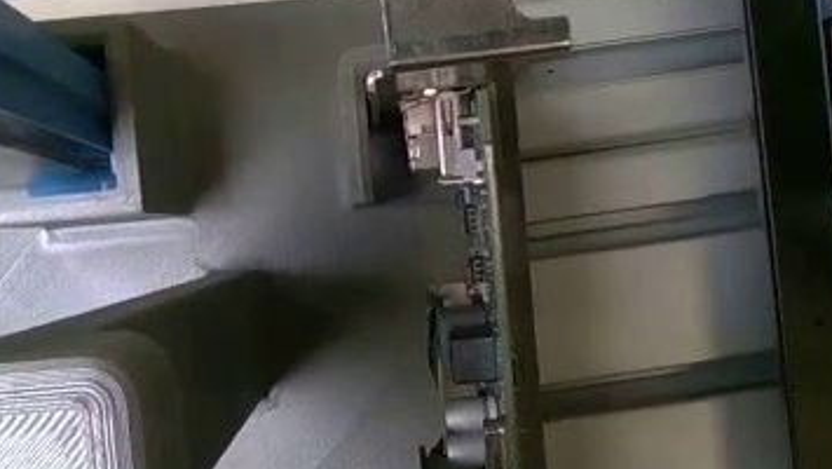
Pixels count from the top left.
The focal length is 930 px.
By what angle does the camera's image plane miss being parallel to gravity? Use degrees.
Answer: About 87 degrees.
